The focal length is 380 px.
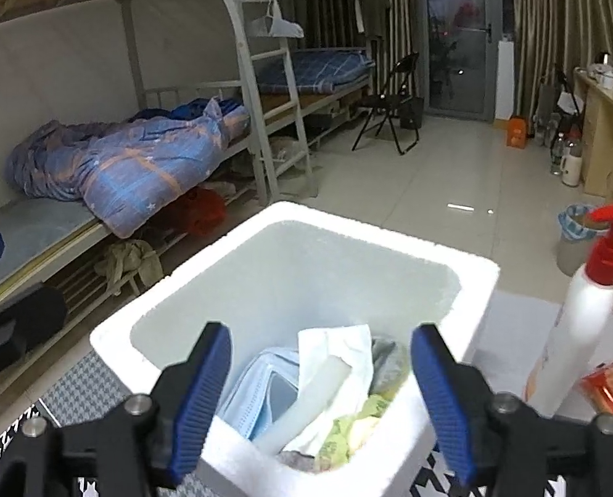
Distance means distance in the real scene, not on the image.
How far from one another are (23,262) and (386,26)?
135.28 inches

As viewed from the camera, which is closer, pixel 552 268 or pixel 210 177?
pixel 552 268

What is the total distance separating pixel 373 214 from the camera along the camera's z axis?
6.679ft

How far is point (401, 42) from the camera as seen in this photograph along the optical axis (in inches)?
122.99

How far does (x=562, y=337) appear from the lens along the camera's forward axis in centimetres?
21.3

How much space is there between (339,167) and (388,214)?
720 mm

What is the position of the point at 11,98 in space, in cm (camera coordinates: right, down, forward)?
(-163.5, -79.7, 147.9)

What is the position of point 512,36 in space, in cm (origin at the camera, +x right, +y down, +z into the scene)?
(188.9, -194.6, 270.6)

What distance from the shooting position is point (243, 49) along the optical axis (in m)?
1.535

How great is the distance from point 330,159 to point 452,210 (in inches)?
42.10

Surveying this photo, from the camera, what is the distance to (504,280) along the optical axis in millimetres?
1479

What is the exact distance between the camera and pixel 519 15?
96.71 inches

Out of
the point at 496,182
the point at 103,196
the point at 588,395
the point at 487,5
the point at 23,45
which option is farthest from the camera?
the point at 487,5

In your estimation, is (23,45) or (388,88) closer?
(23,45)

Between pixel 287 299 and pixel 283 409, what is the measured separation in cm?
8.5

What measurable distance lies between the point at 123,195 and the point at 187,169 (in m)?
0.277

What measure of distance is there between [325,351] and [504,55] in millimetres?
3599

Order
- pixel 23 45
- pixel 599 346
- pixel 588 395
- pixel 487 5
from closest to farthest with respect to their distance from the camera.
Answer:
pixel 588 395 < pixel 599 346 < pixel 23 45 < pixel 487 5

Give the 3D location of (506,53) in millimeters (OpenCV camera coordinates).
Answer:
(1820, -1774, 2776)

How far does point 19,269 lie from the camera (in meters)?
1.052

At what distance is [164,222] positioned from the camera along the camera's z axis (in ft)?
6.002

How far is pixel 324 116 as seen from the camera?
10.036ft

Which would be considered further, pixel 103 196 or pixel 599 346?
pixel 103 196
